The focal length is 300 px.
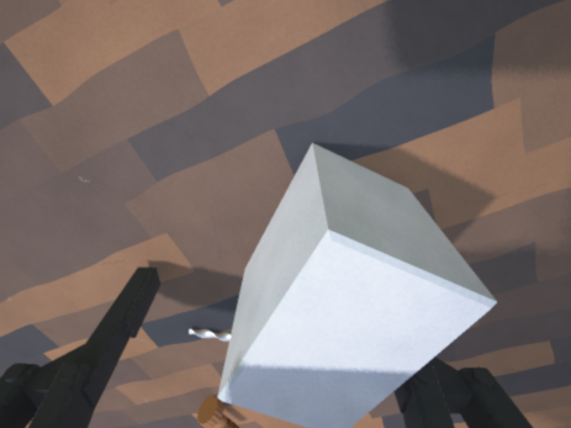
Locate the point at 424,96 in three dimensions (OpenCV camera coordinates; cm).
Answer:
(4.1, -3.5, 9.0)

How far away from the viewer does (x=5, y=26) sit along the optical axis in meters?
0.082

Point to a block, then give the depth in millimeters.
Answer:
(344, 299), 59 millimeters

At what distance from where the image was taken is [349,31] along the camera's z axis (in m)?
0.082

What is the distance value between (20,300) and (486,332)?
216mm

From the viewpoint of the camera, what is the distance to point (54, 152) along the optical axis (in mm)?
101

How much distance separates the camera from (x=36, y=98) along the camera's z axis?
9.2 centimetres

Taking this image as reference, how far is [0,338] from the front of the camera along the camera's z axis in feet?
0.503

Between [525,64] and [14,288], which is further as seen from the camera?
[14,288]

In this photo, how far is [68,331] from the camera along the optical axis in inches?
5.85

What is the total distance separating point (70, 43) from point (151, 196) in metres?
0.052

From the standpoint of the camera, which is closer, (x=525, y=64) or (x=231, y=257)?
(x=525, y=64)

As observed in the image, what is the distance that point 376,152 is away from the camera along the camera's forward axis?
0.324ft

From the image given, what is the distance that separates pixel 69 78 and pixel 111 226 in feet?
0.178

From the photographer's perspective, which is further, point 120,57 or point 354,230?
point 120,57

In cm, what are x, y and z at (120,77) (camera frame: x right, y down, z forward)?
(-5.0, -4.2, 8.9)

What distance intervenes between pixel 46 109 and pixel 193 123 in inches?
1.90

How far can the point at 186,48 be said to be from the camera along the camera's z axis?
0.084 meters

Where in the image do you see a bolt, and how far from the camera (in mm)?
(215,416), 162 mm
